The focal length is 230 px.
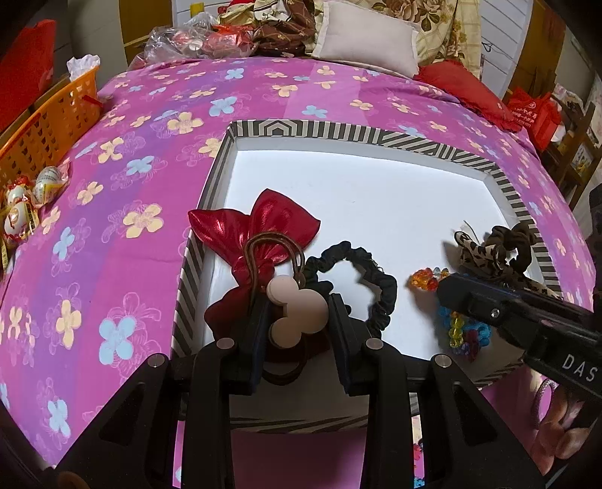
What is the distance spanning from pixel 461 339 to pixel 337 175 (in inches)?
6.68

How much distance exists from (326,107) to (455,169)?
0.659 feet

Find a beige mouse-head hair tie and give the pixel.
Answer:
(297,310)

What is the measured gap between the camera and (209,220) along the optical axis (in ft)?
0.406

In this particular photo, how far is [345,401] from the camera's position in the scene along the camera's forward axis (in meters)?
0.109

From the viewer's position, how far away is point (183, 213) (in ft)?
0.570

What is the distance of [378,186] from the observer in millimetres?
202

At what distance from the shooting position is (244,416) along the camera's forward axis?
101mm

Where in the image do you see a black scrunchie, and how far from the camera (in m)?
[376,278], 0.136 m

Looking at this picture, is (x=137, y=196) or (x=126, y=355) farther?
(x=137, y=196)

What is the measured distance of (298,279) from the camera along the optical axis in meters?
0.133

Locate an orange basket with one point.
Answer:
[45,123]

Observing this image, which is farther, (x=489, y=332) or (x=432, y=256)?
(x=432, y=256)

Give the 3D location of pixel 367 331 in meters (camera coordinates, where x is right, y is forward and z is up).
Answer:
(0.029, 0.089, -0.036)

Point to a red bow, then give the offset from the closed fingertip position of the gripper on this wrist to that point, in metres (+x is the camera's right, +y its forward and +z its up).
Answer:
[255,229], offset (-0.025, 0.009, 0.045)

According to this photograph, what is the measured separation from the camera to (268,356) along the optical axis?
0.382 feet

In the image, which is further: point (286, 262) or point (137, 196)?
point (137, 196)

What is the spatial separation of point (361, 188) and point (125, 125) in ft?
1.226

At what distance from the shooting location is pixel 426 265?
0.528 feet

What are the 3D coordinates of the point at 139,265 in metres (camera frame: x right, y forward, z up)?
(-0.120, 0.146, -0.014)

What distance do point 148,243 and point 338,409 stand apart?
17.7 cm
